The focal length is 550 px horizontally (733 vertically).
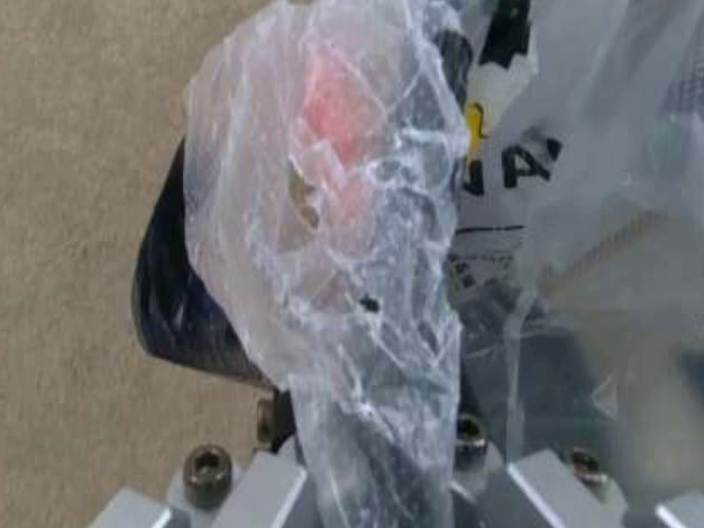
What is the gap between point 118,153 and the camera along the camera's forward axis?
0.474m

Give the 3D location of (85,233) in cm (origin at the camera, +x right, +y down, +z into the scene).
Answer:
(-22.6, -2.0, 44.9)

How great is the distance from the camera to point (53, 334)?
0.422 m

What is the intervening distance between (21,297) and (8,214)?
2.24 inches

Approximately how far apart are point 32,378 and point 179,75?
0.240 meters

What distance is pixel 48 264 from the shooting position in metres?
0.435

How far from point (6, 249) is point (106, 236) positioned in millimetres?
79

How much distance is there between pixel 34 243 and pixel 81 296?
0.052 meters

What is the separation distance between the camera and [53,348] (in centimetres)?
41.9

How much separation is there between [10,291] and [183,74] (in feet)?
0.691

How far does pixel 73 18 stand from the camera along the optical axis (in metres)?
0.495

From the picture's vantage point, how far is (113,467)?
40.9 centimetres

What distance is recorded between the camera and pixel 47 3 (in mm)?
492

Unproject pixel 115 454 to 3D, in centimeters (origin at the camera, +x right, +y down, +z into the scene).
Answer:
(-18.7, 11.2, 41.2)

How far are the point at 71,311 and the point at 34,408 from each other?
0.210ft

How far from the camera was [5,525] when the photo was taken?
0.376 metres

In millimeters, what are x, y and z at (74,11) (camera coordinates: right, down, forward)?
(-258, -176, 497)

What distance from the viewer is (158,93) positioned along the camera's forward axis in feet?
1.635
